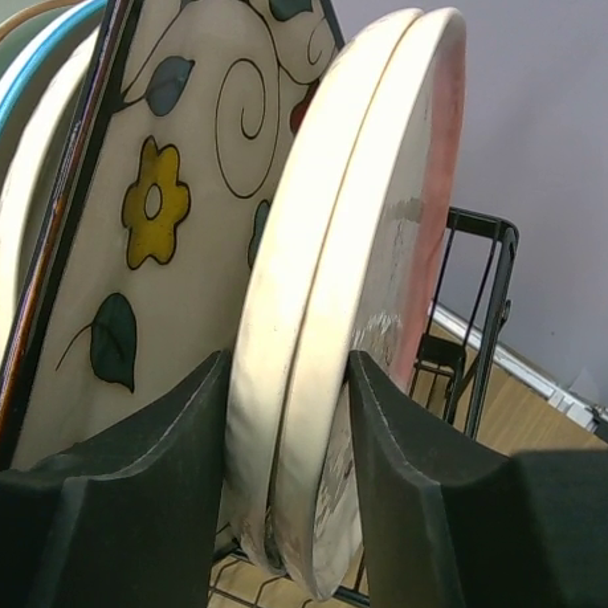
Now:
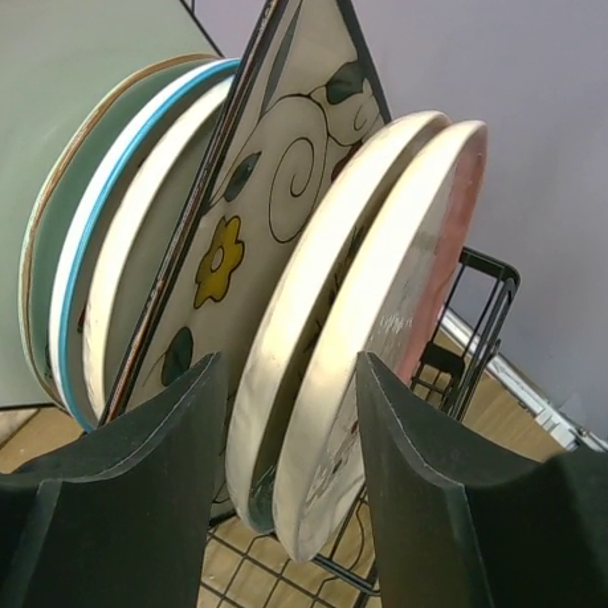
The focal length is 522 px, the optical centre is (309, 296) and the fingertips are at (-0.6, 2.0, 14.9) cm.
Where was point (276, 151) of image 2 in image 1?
[214, 67]
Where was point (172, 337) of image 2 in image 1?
[99, 302]
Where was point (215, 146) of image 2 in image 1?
[117, 8]
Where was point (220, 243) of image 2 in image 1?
[153, 178]
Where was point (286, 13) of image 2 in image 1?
out of view
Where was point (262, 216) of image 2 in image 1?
[209, 156]
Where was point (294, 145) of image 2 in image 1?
[238, 66]
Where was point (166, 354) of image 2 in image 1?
[92, 326]
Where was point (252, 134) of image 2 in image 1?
[174, 23]
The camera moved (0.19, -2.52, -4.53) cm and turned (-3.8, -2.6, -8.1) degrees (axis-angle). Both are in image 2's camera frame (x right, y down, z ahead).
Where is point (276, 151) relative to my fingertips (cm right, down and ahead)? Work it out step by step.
Same point in image 1: (214, 67)
Lens distortion: small
Without the rotation = (214, 67) rotated by (3.8, 2.6, 8.1) degrees = (272, 16)
Parallax in y = 16 - 151 = -135 px
Pixels from centre = 16 - 296 = -280 px
Depth = (focal length × move down - pixels from centre × move ahead) / parallax = (522 × (-2.52) - (-280) × (-4.53)) / (-135) = (-1315.44 - 1268.4) / (-135) = -2583.84 / (-135) = 19.1 cm
Right of the camera = (x - centre x) × depth / focal length = (276 - 309) × 19.1 / 522 = -1.2 cm
Down from the camera = (y - centre y) × depth / focal length = (151 - 296) × 19.1 / 522 = -5.3 cm
Offset = (right, down, depth) - fingertips = (-1.2, -5.3, 19.1) - (-0.6, 2.0, 14.9) = (-0.6, -7.3, 4.2) cm
If I closed now, would that point be between the fingertips? no
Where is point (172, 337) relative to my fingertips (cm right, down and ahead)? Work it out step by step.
Same point in image 1: (99, 302)
Lens distortion: small
Without the rotation = (99, 302) rotated by (3.8, 2.6, 8.1) degrees = (129, 240)
Parallax in y = 240 - 337 = -97 px
Pixels from centre = 240 - 296 = -56 px
Depth = (focal length × move down - pixels from centre × move ahead) / parallax = (522 × (-2.52) - (-56) × (-4.53)) / (-97) = (-1315.44 - 253.68) / (-97) = -1569.12 / (-97) = 16.2 cm
Right of the camera = (x - centre x) × depth / focal length = (172 - 309) × 16.2 / 522 = -4.3 cm
Down from the camera = (y - centre y) × depth / focal length = (337 - 296) × 16.2 / 522 = 1.3 cm
Offset = (right, down, depth) - fingertips = (-4.3, 1.3, 16.2) - (-0.6, 2.0, 14.9) = (-3.7, -0.7, 1.3) cm
If I closed now, would that point be between the fingertips? maybe
